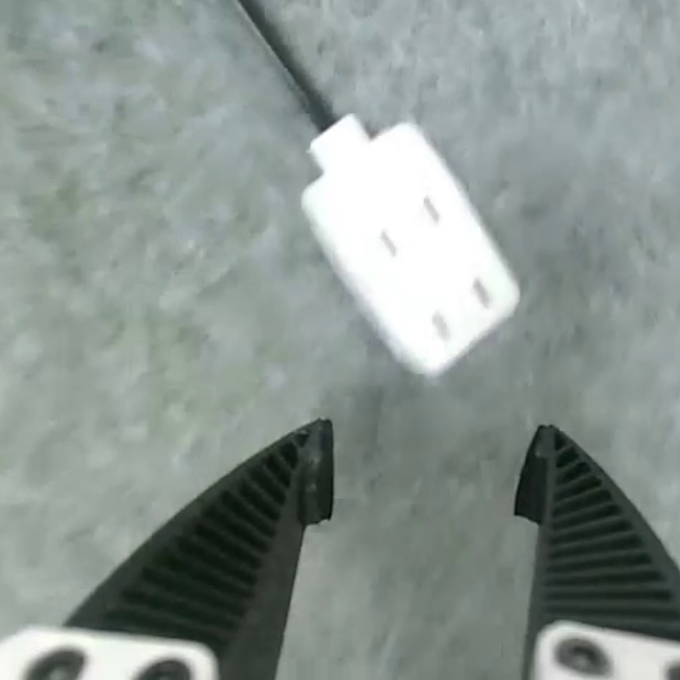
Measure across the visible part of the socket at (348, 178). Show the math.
True size ~ 3.3 cm
Edge pixels: (303, 210), (420, 130)
Size in the image = sqrt((420 - 303)**2 + (210 - 130)**2) = 142 px
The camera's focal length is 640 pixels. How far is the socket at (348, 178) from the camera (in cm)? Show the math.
Distance from the camera = focal length * true size / size in the image = 640 * 3.3 / 142 = 14.9 cm
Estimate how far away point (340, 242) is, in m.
0.14
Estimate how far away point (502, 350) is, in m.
0.17
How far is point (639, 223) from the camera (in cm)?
18.7
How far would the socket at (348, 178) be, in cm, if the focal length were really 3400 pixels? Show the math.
Distance from the camera = focal length * true size / size in the image = 3400 * 3.3 / 142 = 79.0 cm
